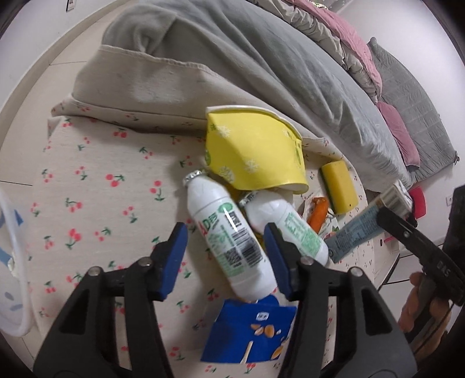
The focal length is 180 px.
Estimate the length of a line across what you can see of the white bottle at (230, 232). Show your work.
Actual span ~ 3.4 cm
Opposite edges: (208, 246), (247, 223)
Span in pixels = sqrt((247 - 208)**2 + (246 - 223)**2) = 45 px
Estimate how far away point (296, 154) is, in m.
0.16
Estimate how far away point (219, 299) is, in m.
0.14
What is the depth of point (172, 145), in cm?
16.6
